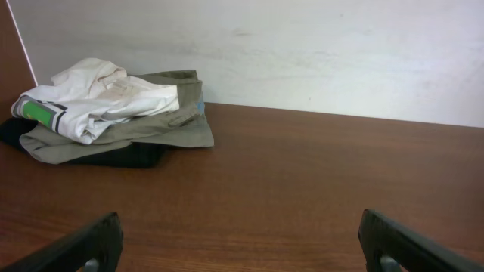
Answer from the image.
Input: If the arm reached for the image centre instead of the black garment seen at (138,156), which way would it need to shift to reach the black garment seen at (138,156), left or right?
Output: left
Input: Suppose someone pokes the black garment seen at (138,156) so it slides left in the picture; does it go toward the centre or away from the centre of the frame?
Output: away from the centre
